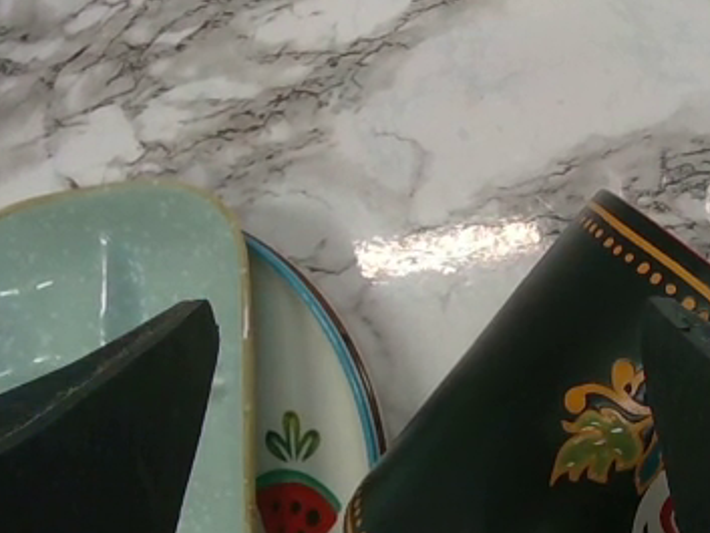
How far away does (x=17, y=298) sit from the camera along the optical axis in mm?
314

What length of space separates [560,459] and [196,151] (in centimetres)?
21.7

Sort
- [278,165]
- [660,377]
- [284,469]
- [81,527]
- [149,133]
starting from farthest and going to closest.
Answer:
[149,133], [278,165], [284,469], [660,377], [81,527]

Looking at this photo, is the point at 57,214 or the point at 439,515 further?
the point at 57,214

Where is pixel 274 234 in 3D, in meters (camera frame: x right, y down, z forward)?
(-0.031, -0.013, 0.315)

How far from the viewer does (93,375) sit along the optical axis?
0.365 feet

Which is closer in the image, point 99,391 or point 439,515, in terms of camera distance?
point 99,391

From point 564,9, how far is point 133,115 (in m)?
0.19

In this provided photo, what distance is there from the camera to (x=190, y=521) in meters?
0.29

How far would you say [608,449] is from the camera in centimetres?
16.2

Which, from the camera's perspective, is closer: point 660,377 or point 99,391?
point 99,391

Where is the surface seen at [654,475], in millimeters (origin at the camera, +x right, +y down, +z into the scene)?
(61, 43, 157)

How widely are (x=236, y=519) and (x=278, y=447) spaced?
33 millimetres

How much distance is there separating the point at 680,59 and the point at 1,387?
27.5cm

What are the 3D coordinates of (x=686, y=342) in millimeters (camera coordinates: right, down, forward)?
(50, 12, 115)

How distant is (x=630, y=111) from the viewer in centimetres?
26.1

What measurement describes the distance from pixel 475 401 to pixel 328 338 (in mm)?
89

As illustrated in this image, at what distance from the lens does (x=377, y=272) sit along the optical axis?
29.7 cm

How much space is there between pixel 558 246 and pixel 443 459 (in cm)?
5.9

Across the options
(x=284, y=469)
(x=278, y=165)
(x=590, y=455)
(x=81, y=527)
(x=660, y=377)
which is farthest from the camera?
(x=278, y=165)

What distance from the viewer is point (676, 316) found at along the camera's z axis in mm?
125

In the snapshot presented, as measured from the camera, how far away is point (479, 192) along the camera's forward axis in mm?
282

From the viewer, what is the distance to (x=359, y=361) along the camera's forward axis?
0.27 meters
